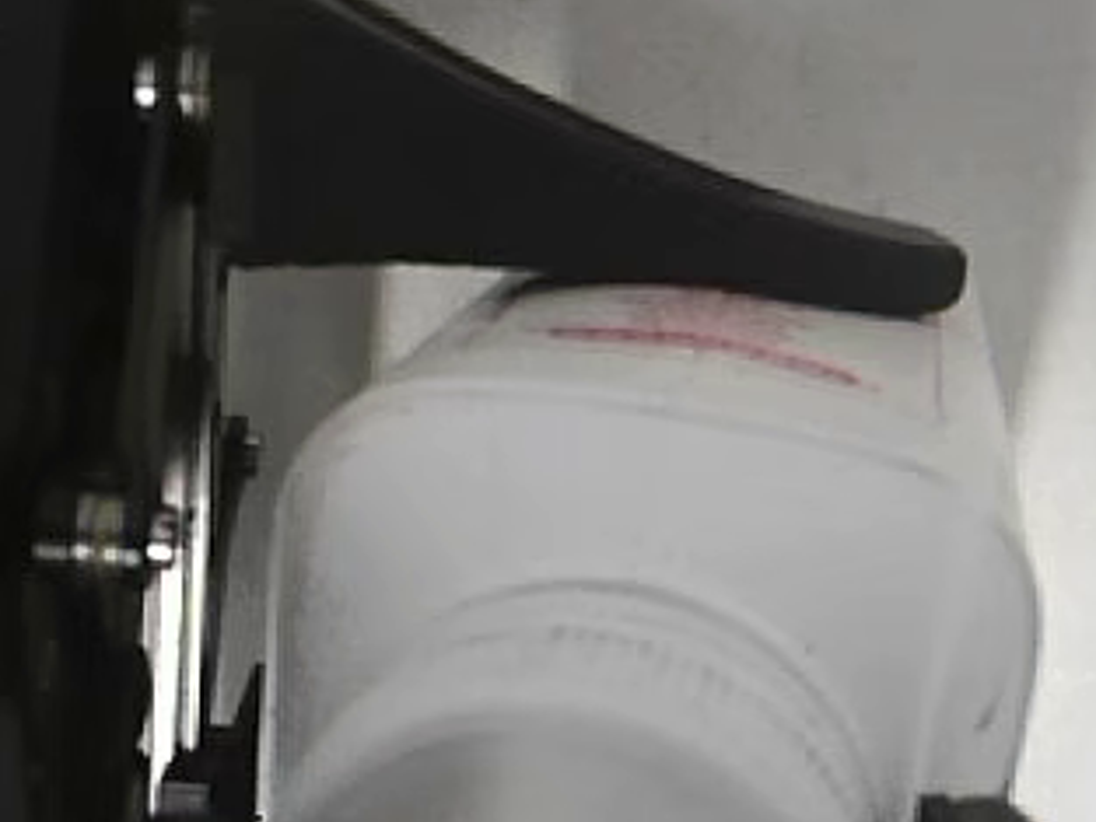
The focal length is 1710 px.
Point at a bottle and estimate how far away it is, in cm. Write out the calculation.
Position in the image: (656, 578)
Edge pixels: (262, 742), (1007, 779)
Size in pixels = sqrt((1007 - 262)^2 + (779 - 742)^2) = 746 px
Real size: about 5.8 cm
Depth = focal length * real size / size in pixels = 1710 * 5.8 / 746 = 13.3 cm
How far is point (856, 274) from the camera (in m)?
0.16
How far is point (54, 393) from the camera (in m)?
0.15
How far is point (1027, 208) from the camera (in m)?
0.20
